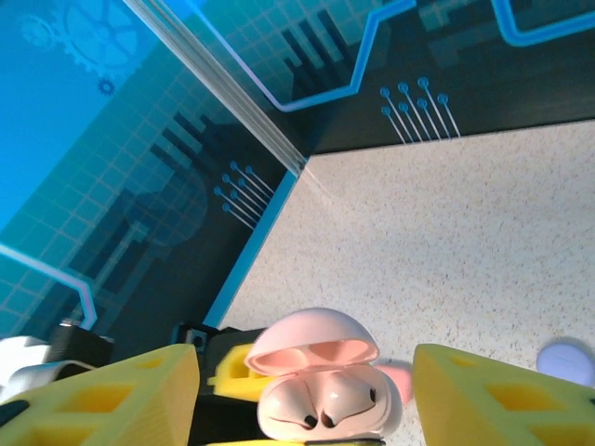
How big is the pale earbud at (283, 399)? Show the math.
True size ~ 1.7 cm
Edge pixels: (267, 394), (314, 408)
Size in pixels = sqrt((314 - 267)**2 + (408 - 394)**2) = 49 px
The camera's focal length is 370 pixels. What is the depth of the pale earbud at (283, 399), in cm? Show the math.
Distance from the camera = focal length * true size / size in pixels = 370 * 1.7 / 49 = 12.8 cm
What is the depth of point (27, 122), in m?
0.59
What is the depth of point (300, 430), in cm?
11.8
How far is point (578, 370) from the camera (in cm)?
34.8
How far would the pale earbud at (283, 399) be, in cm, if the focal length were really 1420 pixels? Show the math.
Distance from the camera = focal length * true size / size in pixels = 1420 * 1.7 / 49 = 49.3 cm
